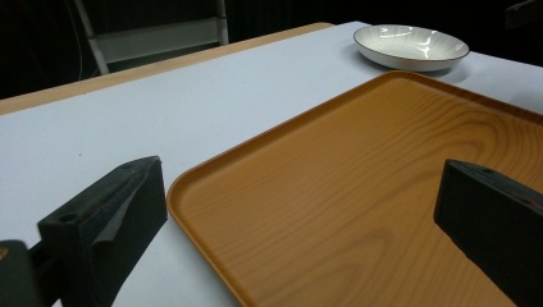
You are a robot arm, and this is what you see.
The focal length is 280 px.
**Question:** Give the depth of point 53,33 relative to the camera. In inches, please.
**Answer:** About 49.8 in.

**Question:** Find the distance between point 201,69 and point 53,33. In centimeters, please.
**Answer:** About 129.2 cm.

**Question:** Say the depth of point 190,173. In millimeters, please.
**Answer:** About 235 mm.

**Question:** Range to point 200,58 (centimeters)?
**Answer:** About 49.6 cm.

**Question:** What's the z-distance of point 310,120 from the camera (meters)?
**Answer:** About 0.314 m.

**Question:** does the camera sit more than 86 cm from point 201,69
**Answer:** No.

